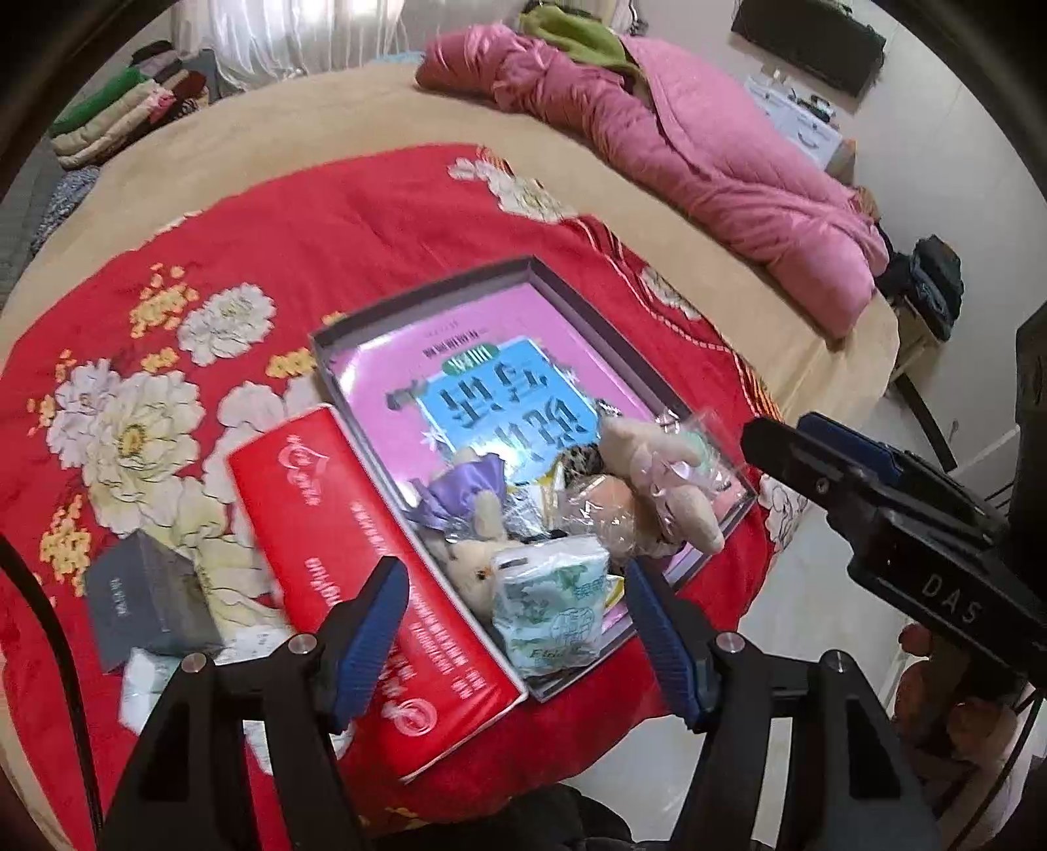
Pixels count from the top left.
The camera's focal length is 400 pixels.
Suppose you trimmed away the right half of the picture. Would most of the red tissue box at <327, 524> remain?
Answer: Yes
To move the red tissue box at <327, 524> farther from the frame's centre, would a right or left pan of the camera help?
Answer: Right
